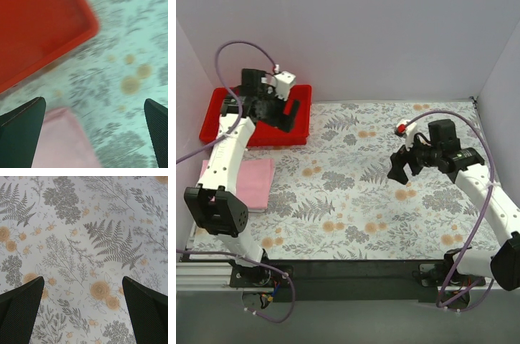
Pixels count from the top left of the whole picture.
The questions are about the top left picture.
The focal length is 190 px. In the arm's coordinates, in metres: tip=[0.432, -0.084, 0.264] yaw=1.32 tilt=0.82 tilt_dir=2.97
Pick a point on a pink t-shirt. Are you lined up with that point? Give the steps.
Pink t-shirt: pixel (65, 161)
Going straight down, the gripper lands at: (104, 80)
Offset right in the picture ≈ -0.076 m
Offset up in the picture ≈ -0.163 m
Picture right, in the arm's axes = (cos(yaw), sin(yaw)) = (cos(1.32), sin(1.32)) = (0.248, 0.969)
Picture up, in the arm's axes = (-sin(yaw), cos(yaw)) = (-0.969, 0.248)
Move = offset right × picture right + offset up × picture up = -0.076 × (0.248, 0.969) + (-0.163) × (-0.969, 0.248) = (0.139, -0.114) m
Goal = tip + move = (0.432, -0.084) + (0.139, -0.114) = (0.571, -0.198) m
Length of the move = √(0.139² + (-0.114)²) = 0.180 m
Lined up (within 0.02 m)? 0.180 ≥ 0.02, so no
